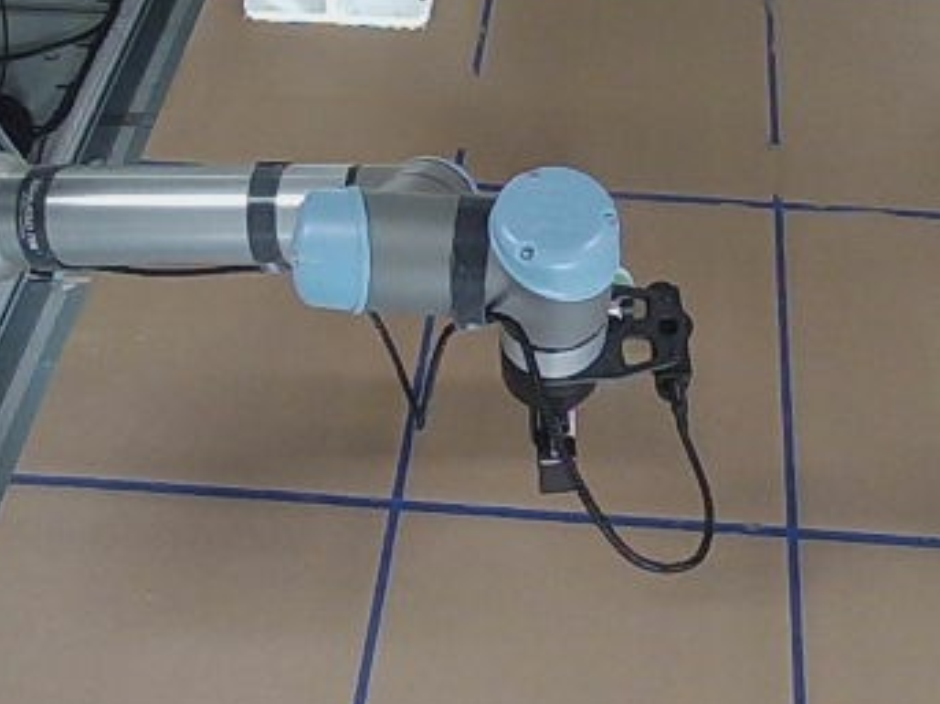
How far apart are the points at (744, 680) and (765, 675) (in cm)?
2.1
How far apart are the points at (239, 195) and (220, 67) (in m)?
0.722
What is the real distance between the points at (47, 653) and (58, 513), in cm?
13.5
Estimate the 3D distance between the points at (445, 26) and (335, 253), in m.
0.879
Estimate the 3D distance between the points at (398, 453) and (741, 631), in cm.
38.5
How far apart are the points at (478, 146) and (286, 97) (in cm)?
27.5
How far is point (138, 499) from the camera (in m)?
1.028
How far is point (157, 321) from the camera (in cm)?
114.8
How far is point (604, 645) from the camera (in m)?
0.949
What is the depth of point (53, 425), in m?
1.069
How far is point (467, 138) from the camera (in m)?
1.302
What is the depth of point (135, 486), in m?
1.034
